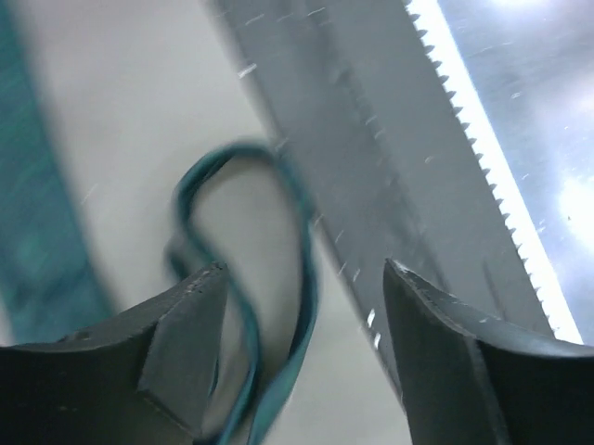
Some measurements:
With respect to the gripper tips, the lateral displacement of the teal fabric located at (52, 294) is 17.2 cm to the left.
The fingertips would draw even with the teal fabric located at (52, 294) after a forward move of 3.8 cm.
